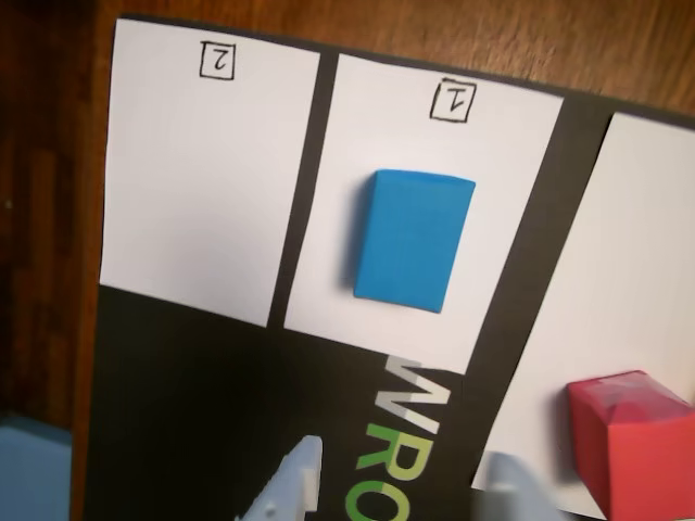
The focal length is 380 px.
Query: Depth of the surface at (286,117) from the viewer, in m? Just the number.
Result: 0.201
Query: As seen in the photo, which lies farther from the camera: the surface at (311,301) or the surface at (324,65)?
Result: surface at (311,301)
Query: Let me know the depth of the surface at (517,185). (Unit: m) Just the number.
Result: 0.205
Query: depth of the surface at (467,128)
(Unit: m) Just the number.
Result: 0.197
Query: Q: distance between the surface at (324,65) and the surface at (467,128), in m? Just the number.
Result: 0.080
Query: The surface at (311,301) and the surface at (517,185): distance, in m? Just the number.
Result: 0.136
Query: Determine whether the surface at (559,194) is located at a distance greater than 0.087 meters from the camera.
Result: yes
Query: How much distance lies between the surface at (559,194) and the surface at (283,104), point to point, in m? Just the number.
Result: 0.155
